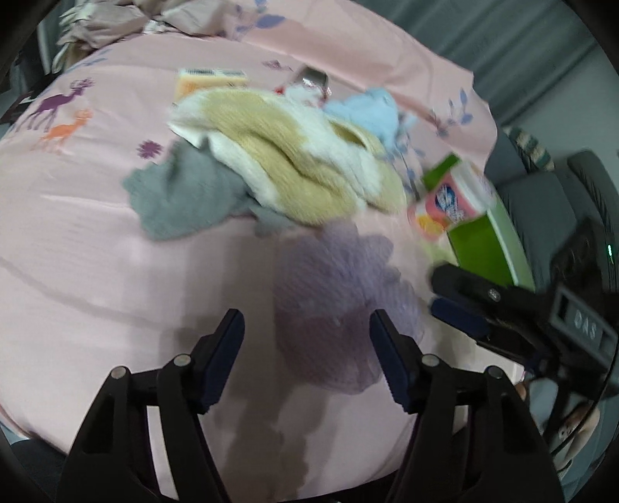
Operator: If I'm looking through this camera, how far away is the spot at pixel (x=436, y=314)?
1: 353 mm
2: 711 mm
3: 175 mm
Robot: 3: 175 mm
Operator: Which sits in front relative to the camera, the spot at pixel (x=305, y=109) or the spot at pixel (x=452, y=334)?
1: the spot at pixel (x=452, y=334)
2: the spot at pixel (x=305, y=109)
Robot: 2: the spot at pixel (x=305, y=109)
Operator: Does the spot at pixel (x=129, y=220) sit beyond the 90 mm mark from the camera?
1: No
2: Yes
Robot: 2: Yes
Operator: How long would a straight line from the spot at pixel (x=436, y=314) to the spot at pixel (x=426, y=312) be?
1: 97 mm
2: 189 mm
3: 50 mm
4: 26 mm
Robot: 3: 50 mm
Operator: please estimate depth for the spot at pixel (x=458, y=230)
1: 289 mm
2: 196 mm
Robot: 1: 289 mm
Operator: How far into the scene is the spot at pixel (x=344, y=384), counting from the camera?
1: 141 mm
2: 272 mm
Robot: 1: 141 mm
